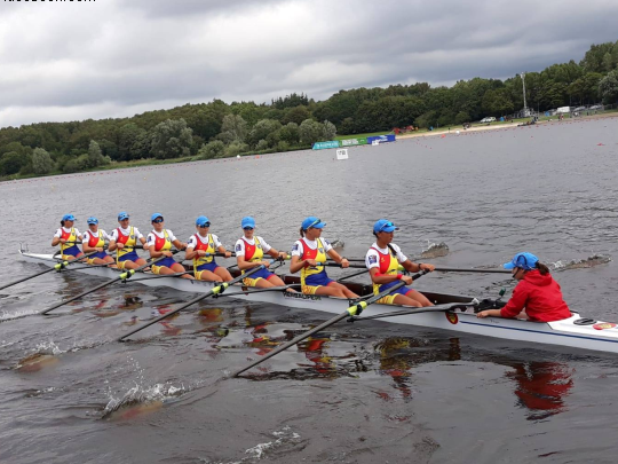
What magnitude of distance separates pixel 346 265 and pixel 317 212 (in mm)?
17836

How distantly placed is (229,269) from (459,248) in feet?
22.7

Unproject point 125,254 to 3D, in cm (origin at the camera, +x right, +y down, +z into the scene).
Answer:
(-542, 68, 1789)

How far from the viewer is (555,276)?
13.5 metres

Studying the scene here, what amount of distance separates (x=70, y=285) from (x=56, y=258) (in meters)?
2.91

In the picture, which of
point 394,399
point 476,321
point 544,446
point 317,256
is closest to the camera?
point 544,446

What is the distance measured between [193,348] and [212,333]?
0.91 meters

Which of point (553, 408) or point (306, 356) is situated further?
point (306, 356)

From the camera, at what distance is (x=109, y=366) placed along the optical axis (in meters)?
10.5

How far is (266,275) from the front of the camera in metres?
13.7

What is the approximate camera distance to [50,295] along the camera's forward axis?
17.9 metres

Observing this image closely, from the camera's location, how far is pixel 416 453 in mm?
6594

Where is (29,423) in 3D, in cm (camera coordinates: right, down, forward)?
(-391, 267, 841)

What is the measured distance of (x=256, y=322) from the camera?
12.5m

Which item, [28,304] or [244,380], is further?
[28,304]

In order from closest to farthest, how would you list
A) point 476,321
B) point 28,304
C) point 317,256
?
point 476,321 < point 317,256 < point 28,304

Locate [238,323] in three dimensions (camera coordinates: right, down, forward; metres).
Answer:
(-1.45, 1.89, 12.55)

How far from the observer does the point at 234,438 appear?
739 centimetres

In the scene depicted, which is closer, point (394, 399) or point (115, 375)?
point (394, 399)

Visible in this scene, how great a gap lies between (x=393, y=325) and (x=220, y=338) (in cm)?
330

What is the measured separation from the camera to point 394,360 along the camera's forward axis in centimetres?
945

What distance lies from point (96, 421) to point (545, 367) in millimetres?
6206

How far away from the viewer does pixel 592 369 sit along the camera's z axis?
26.7 ft
